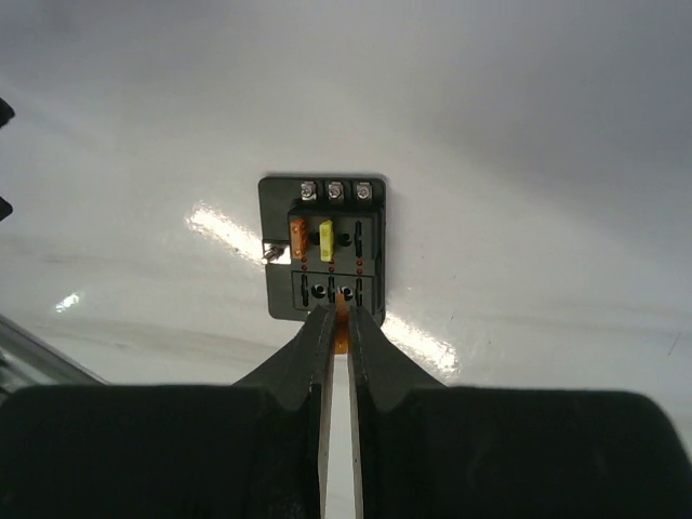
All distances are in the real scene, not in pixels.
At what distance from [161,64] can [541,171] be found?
205 millimetres

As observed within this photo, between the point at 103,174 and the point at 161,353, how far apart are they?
12.6cm

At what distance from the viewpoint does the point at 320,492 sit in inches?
2.68

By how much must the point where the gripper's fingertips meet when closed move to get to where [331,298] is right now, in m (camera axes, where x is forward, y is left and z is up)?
(0.080, 0.004, -0.002)

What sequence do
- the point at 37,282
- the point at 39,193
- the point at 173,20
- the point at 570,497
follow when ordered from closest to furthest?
the point at 570,497 → the point at 173,20 → the point at 39,193 → the point at 37,282

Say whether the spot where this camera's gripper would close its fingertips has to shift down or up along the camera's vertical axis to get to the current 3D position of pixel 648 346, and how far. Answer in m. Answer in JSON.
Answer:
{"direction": "down", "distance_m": 0.025}

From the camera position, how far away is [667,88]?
0.177 m

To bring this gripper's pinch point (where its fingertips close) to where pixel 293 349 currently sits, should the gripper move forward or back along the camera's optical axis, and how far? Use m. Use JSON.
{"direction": "back", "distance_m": 0.050}

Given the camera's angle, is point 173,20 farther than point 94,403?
Yes

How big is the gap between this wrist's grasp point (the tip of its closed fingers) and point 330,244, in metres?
0.066

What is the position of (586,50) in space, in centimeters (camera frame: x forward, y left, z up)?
(17.9, -10.1, 9.0)

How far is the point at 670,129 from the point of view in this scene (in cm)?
18.1

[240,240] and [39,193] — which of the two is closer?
[240,240]

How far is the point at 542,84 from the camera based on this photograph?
187mm

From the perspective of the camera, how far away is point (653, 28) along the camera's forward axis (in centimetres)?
17.1

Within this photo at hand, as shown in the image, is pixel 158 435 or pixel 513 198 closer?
pixel 158 435

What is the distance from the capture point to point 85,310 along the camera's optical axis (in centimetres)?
30.6

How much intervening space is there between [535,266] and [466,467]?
0.204 metres

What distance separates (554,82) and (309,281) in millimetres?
149

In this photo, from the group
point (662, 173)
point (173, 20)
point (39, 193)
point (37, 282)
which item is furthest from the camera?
point (37, 282)

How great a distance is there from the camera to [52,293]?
1.016ft

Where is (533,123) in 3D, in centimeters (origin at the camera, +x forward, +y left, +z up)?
(19.4, -8.5, 6.4)

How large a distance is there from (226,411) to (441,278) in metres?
0.206

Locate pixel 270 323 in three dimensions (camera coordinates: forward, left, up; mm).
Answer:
(267, 49, -39)

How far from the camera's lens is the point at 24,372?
0.349m

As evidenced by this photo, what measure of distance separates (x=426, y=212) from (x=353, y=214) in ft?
0.129

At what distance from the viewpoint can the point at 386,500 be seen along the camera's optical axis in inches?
1.75
